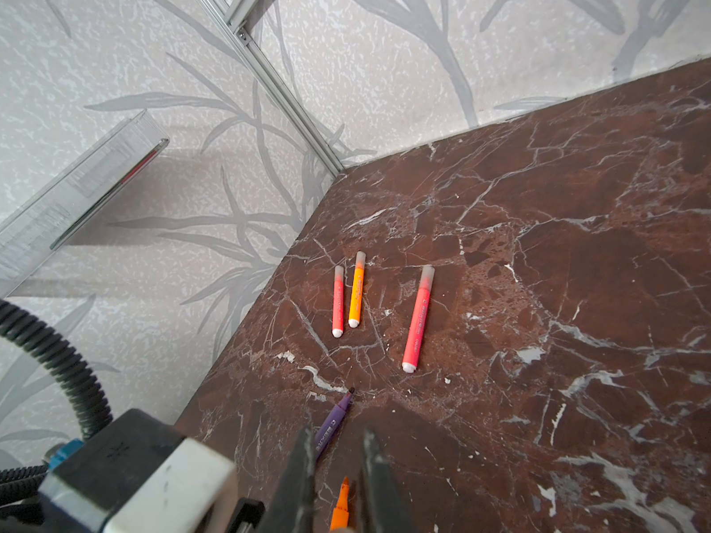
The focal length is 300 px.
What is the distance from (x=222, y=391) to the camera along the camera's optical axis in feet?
1.748

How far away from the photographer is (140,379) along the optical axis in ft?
1.893

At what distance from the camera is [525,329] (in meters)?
0.298

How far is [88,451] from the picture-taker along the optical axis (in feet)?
0.278

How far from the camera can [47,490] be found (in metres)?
0.075

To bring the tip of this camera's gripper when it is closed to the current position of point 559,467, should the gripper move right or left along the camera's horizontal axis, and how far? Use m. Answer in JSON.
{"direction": "right", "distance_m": 0.154}

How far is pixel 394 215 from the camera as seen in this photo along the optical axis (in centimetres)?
54.0

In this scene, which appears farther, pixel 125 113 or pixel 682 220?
pixel 125 113

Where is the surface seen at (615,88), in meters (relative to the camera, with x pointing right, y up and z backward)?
(0.330, 0.214, -0.414)

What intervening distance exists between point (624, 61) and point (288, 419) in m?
0.631

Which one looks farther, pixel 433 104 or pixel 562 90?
pixel 433 104

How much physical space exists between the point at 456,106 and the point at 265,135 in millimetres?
439

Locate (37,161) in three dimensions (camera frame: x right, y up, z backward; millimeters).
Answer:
(-533, 166, -463)

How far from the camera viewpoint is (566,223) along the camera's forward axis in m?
0.340

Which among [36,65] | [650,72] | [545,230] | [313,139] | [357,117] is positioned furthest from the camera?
[313,139]

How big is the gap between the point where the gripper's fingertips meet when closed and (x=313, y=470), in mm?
22

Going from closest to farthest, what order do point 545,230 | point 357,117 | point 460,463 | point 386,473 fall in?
1. point 386,473
2. point 460,463
3. point 545,230
4. point 357,117

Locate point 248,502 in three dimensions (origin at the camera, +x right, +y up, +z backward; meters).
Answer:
(-0.057, -0.118, -0.155)

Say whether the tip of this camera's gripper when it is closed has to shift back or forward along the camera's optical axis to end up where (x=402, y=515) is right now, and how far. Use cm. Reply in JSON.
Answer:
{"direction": "back", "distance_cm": 3.2}

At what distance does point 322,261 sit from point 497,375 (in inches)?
14.99

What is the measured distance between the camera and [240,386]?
1.675 feet

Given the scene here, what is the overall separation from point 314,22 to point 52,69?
462mm

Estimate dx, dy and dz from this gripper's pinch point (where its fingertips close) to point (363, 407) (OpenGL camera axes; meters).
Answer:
(0.016, -0.102, -0.253)

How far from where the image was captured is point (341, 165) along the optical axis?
855 millimetres

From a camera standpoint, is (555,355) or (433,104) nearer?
(555,355)

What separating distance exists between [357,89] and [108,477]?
705 mm

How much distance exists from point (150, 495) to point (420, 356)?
0.969 ft
